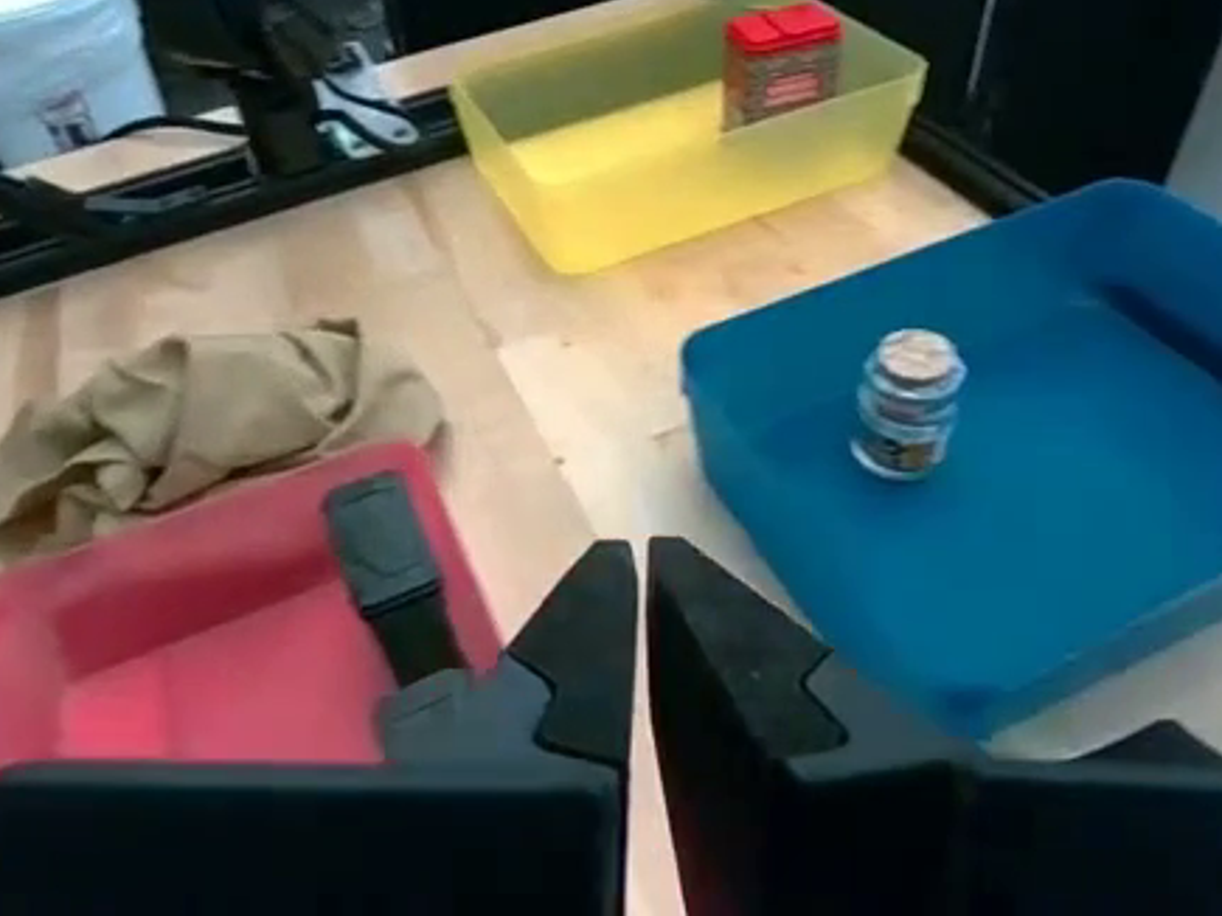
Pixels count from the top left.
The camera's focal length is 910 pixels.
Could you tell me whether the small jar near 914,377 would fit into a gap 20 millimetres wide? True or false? False
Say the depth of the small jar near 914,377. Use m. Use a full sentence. The range from the camera to the small jar near 914,377 is 0.364 metres.
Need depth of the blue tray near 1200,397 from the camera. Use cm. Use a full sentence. The range from the camera to the blue tray near 1200,397 is 41.4 centimetres.
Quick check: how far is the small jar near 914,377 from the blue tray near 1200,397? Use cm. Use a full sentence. The Euclidean distance from the small jar near 914,377 to the blue tray near 1200,397 measures 16.3 centimetres.
